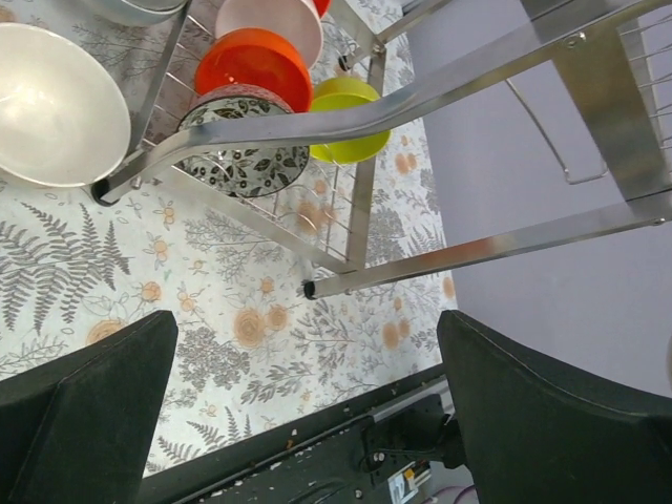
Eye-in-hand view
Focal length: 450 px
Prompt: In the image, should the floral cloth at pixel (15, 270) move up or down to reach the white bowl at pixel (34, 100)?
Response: up

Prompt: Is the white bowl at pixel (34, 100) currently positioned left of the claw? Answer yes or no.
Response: yes

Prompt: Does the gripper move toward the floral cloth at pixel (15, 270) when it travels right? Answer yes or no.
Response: no

